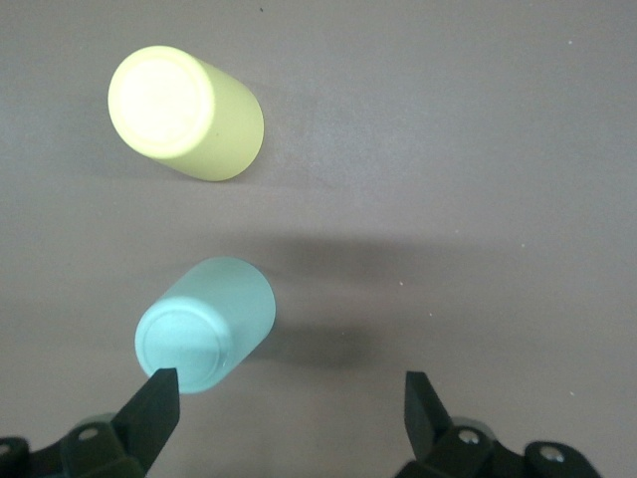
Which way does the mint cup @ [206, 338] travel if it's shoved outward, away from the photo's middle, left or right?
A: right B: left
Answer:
B
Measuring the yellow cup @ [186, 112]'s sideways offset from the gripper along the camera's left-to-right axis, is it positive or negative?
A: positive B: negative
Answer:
B
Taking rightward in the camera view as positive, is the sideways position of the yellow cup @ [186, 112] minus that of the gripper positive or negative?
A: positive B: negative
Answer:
B
